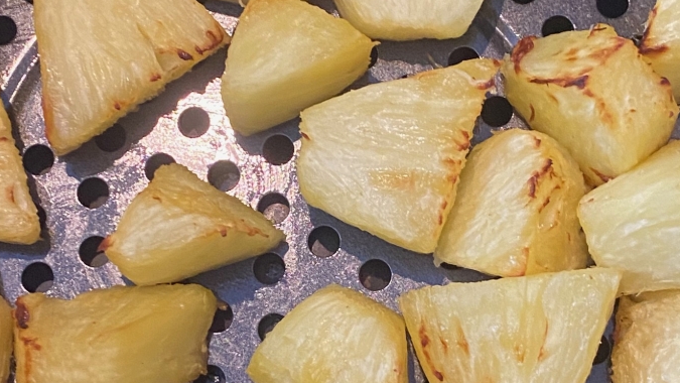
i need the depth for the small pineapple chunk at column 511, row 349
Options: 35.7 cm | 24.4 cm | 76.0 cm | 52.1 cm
24.4 cm
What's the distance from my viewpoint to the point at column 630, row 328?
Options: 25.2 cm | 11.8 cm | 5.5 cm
25.2 cm
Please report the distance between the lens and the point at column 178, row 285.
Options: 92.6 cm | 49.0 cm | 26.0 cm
26.0 cm
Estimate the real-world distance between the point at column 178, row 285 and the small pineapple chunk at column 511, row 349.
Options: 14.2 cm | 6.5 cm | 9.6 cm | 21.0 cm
6.5 cm
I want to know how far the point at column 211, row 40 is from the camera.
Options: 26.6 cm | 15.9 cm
26.6 cm
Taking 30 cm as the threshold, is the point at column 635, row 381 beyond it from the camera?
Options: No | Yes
No
